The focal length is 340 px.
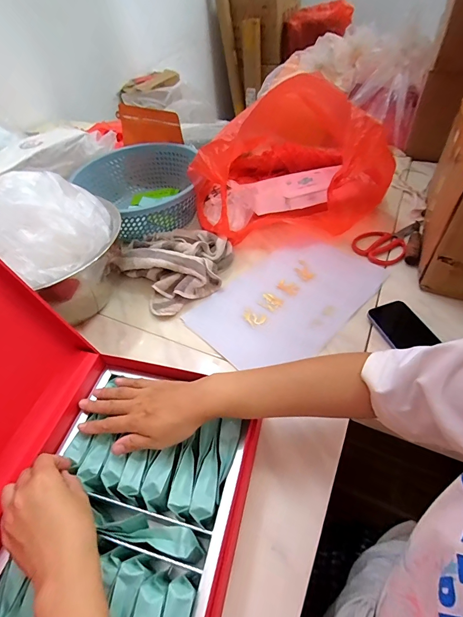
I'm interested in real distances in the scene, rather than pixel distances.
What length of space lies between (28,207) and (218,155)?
12.73 inches

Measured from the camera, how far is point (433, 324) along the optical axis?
0.546m

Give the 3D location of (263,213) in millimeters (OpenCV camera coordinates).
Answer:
(72, -216, 754)

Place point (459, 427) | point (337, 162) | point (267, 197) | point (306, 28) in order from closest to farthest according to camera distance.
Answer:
1. point (459, 427)
2. point (267, 197)
3. point (337, 162)
4. point (306, 28)

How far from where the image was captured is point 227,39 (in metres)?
2.048

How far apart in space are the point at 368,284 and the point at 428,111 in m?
0.610

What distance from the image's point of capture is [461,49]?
0.712 metres

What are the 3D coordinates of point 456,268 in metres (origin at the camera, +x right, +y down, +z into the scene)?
(0.359, -0.064, 0.540)

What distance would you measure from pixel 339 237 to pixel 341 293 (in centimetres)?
15.4

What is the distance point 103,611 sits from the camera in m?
0.264

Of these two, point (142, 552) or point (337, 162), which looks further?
point (337, 162)

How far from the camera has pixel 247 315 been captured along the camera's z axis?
0.600 meters

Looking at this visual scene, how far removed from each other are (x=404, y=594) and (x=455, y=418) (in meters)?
0.149

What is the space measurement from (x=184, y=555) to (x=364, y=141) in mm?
682

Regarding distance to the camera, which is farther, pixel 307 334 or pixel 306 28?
pixel 306 28

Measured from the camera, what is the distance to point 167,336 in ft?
1.923

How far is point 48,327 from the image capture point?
44.8cm

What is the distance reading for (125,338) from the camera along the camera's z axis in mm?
589

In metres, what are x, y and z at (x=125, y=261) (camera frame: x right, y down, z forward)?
(-0.207, -0.093, 0.651)

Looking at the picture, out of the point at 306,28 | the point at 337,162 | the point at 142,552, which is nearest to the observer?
the point at 142,552

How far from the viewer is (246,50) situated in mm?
2057

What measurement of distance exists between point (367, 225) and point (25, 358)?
0.690m

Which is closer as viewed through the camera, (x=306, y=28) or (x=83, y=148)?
(x=83, y=148)
